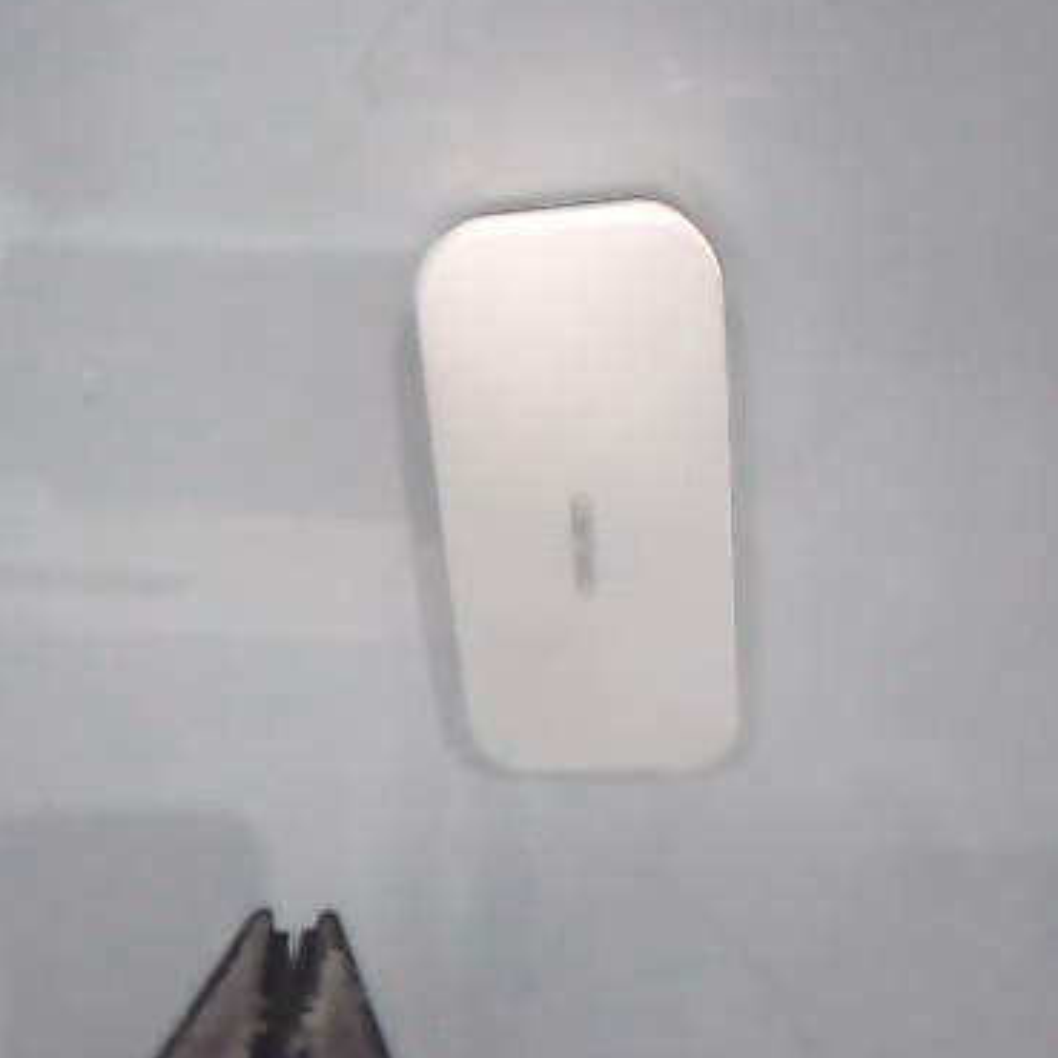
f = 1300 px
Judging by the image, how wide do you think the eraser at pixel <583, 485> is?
6.6 centimetres.
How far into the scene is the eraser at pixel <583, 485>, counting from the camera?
28.9 centimetres.
